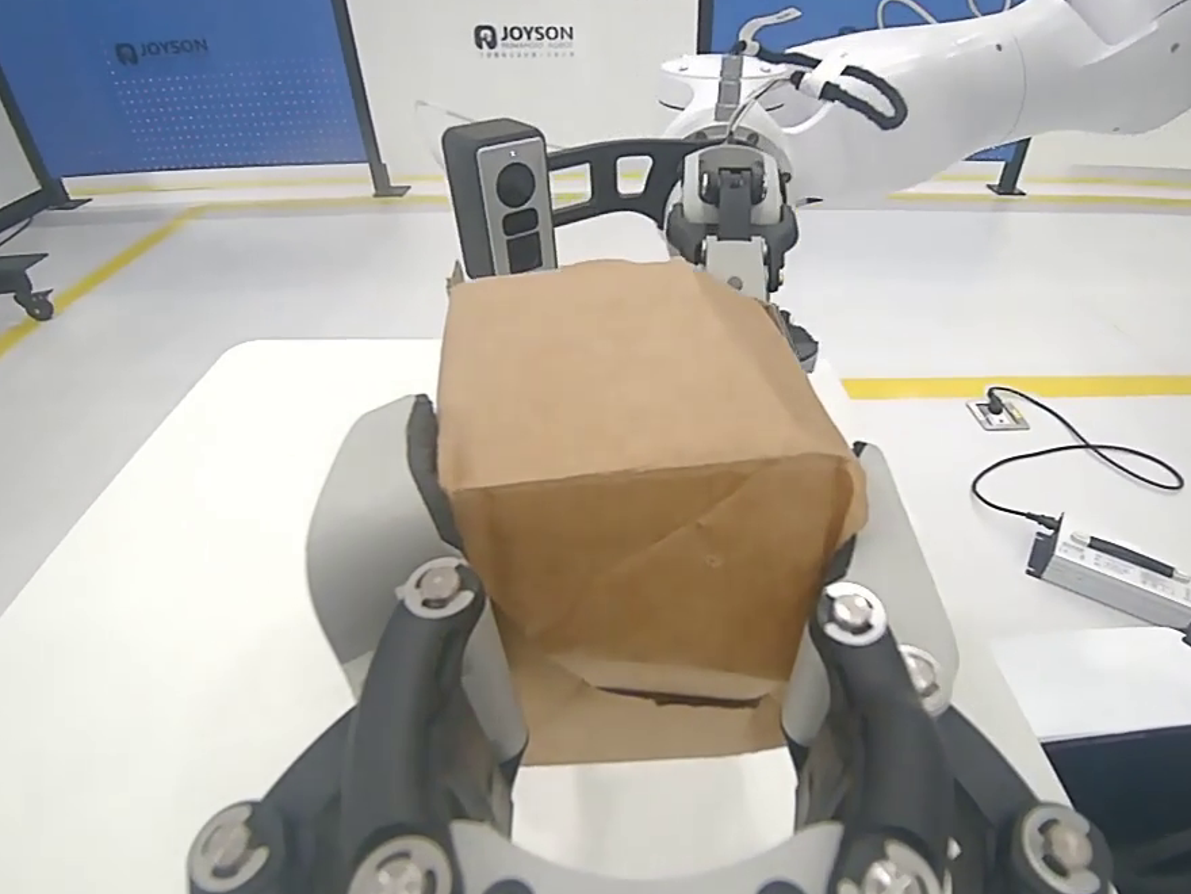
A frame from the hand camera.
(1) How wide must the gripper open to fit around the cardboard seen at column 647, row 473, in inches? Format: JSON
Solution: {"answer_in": 2.5}
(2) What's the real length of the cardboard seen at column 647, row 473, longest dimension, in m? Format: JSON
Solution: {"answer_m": 0.100}
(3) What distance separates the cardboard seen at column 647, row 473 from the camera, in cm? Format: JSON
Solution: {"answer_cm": 9.9}
